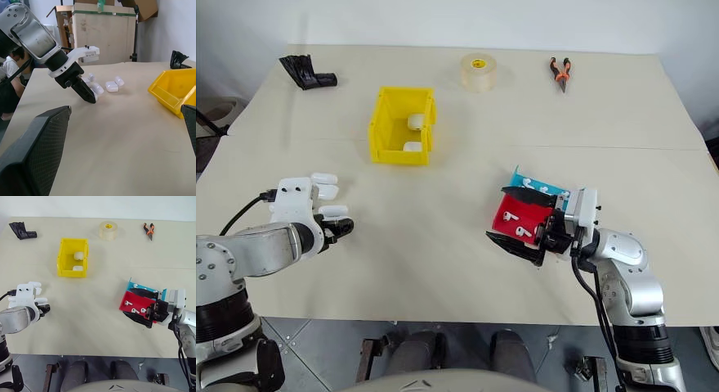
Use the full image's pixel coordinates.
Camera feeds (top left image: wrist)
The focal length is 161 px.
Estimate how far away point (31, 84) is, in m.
0.503
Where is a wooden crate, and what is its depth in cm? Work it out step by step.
Pixel: (104, 35)
Opposite edges: (73, 33), (134, 33)
Apparent span = 134 - 73 = 61 px
True span ≈ 39.7 cm
Depth = focal length * true span / apparent span = 161 * 39.7 / 61 = 104.8 cm
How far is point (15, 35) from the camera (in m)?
0.281
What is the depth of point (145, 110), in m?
0.381
